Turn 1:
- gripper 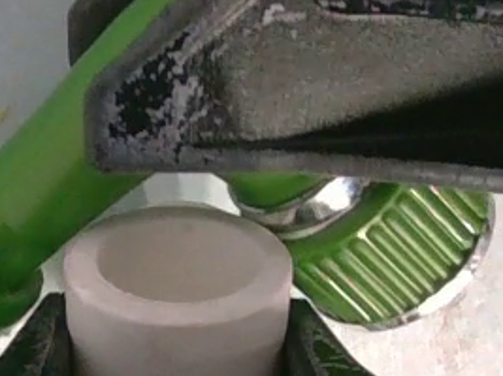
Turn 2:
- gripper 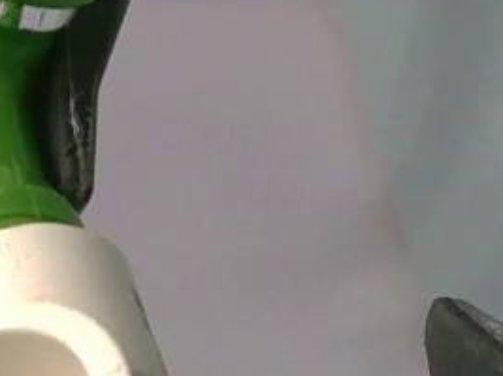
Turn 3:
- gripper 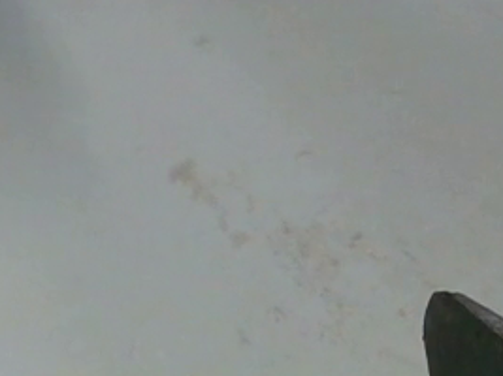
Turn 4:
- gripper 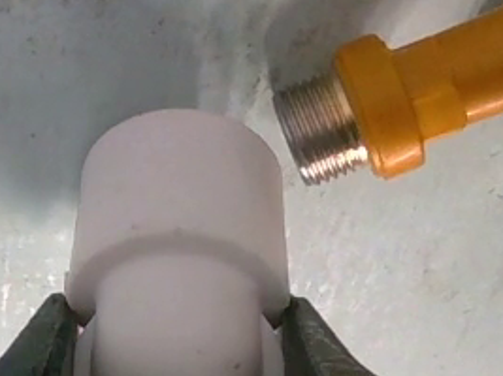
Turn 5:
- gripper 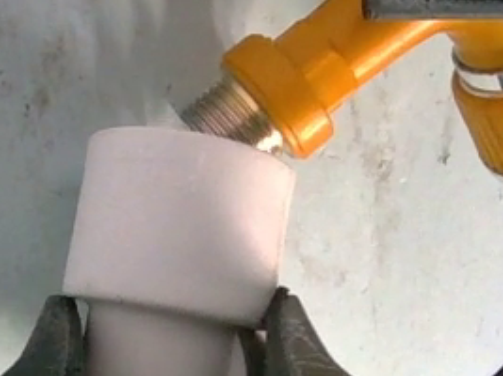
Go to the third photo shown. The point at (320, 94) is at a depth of 388 millimeters.
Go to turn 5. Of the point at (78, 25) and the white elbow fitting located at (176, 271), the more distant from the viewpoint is the point at (78, 25).
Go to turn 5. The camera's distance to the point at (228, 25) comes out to 181 millimeters.
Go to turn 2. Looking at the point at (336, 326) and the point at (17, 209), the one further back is the point at (336, 326).
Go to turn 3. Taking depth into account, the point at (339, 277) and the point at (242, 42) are 126 millimeters apart.
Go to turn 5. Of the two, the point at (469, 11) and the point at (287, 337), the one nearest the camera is the point at (287, 337).
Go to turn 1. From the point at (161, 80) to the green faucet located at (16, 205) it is 34 millimeters.
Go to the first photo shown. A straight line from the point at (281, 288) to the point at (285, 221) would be 29 millimeters long.
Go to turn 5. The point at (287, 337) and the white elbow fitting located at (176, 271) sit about 20 millimeters from each other.
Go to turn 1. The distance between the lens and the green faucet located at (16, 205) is 120 millimeters.
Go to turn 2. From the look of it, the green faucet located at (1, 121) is 150 millimeters from the camera.
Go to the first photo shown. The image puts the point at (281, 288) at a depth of 116 millimeters.
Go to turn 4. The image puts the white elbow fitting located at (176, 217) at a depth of 124 millimeters.
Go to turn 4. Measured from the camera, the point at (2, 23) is 128 millimeters away.
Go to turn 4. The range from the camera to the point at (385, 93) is 145 millimeters.
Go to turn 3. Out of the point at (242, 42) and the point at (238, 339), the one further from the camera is the point at (242, 42).
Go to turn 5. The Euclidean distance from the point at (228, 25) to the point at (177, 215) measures 68 millimeters.
